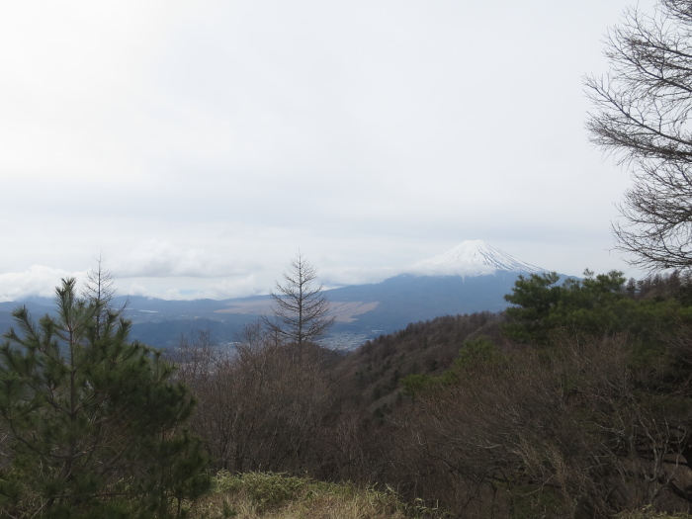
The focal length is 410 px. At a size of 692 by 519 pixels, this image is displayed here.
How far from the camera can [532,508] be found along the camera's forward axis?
5934 mm

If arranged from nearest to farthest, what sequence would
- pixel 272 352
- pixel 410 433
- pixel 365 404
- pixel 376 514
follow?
pixel 376 514 < pixel 410 433 < pixel 272 352 < pixel 365 404

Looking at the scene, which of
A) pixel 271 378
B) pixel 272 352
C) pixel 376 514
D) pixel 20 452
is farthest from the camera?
pixel 272 352

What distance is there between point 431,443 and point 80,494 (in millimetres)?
6115

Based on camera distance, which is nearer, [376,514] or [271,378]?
[376,514]

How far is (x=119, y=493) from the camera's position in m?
3.65

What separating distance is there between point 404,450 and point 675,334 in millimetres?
6054

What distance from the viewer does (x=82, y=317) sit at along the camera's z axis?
12.0 feet

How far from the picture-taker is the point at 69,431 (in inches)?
133

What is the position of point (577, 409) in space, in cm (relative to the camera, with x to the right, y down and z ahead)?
(420, 272, 746)

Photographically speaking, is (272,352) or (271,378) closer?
(271,378)

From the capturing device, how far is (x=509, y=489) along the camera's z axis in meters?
6.68

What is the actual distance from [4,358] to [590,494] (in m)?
6.49

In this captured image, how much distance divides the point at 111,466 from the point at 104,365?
93 cm

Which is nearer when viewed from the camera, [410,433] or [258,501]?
[258,501]

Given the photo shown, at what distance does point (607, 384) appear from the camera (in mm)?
7023

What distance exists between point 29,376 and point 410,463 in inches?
235

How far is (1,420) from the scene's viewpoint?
3203 mm

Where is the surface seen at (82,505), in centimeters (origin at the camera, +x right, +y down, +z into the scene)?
(-222, 208, 347)

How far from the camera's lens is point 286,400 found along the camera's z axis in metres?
9.49

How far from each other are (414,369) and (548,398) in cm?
3100

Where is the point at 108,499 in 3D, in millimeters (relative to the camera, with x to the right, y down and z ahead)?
(-2220, 2243, 3842)

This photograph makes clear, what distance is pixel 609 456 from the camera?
588 cm
